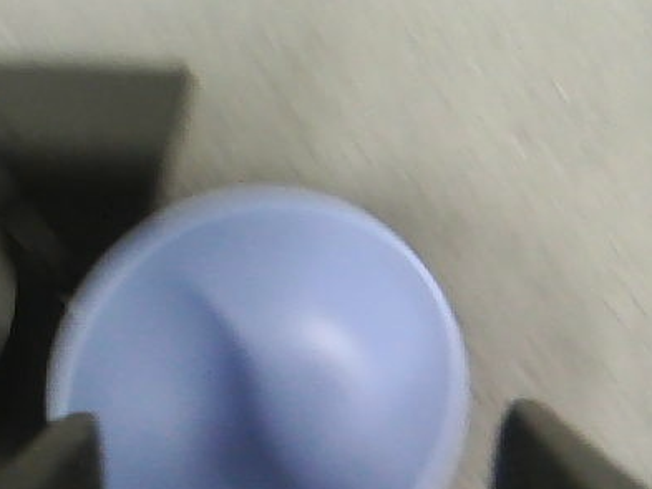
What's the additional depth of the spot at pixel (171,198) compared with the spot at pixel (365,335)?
0.083 m
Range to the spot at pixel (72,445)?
0.098 m
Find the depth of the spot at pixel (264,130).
0.446 m
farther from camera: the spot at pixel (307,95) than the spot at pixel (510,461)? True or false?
true
